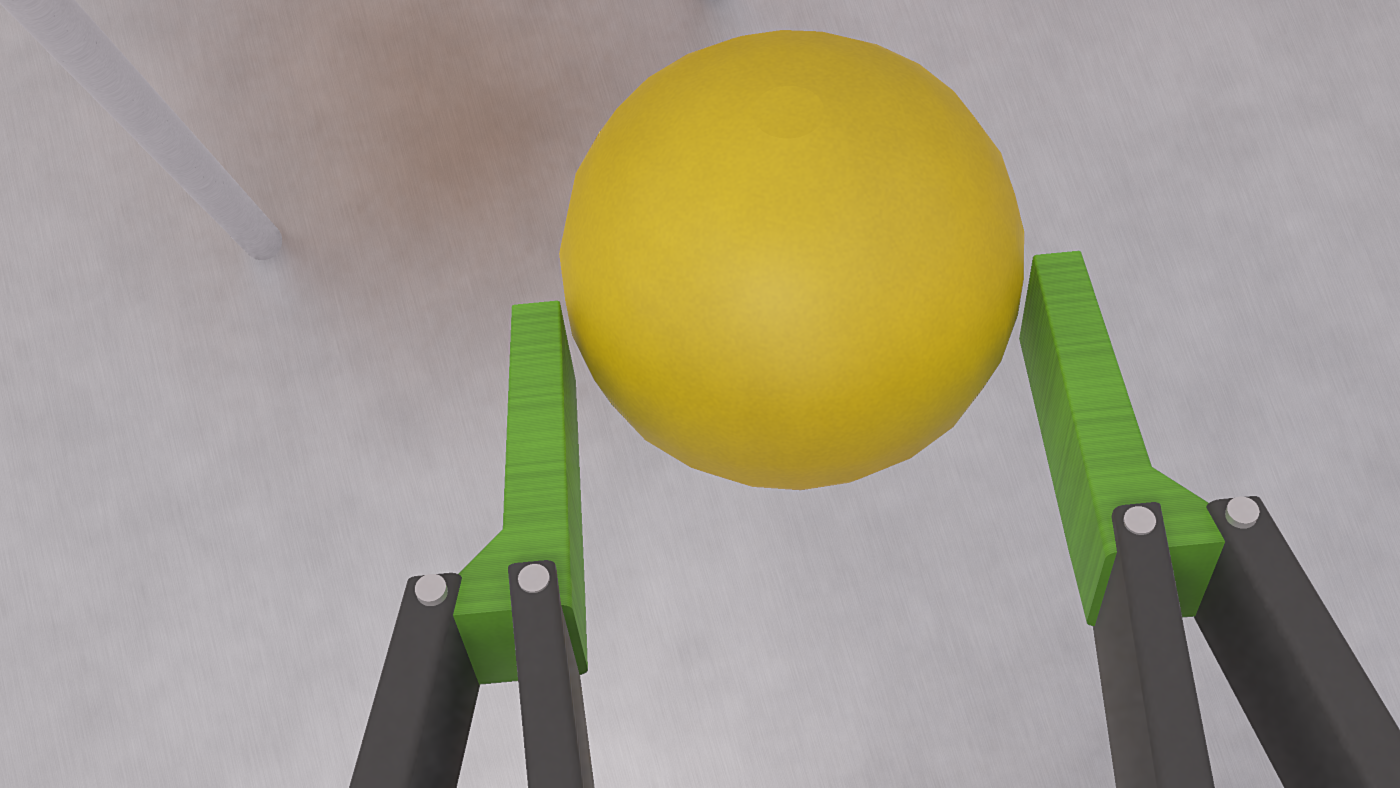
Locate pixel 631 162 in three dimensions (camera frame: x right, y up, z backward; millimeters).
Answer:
(-11, 36, -264)

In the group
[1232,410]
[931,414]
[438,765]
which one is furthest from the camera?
[1232,410]

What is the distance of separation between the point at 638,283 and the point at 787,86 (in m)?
0.04

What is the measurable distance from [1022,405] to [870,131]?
0.94 meters

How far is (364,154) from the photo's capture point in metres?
1.23

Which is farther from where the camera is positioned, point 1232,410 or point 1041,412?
point 1232,410

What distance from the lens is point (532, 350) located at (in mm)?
272

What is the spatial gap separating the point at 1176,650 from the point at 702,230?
91mm

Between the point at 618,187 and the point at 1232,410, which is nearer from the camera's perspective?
the point at 618,187

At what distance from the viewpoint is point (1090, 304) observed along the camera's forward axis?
0.27 meters

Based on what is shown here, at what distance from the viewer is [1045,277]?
27.5 centimetres

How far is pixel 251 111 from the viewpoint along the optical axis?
1241 mm

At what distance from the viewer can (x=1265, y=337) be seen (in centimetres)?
118.5

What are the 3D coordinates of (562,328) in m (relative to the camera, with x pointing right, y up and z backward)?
(-0.023, 0.011, -0.278)

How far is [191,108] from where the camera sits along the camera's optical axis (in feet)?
4.08

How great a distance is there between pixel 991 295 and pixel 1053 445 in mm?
29

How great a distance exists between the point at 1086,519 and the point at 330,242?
1023 millimetres

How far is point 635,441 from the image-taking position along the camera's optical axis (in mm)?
1181

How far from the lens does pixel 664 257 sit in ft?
0.84

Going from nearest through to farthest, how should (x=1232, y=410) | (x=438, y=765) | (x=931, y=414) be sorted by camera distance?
1. (x=438, y=765)
2. (x=931, y=414)
3. (x=1232, y=410)

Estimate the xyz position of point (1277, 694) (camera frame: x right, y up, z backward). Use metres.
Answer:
(0.083, -0.043, -0.242)

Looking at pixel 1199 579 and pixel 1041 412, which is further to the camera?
pixel 1041 412

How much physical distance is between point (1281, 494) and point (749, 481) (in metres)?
0.97
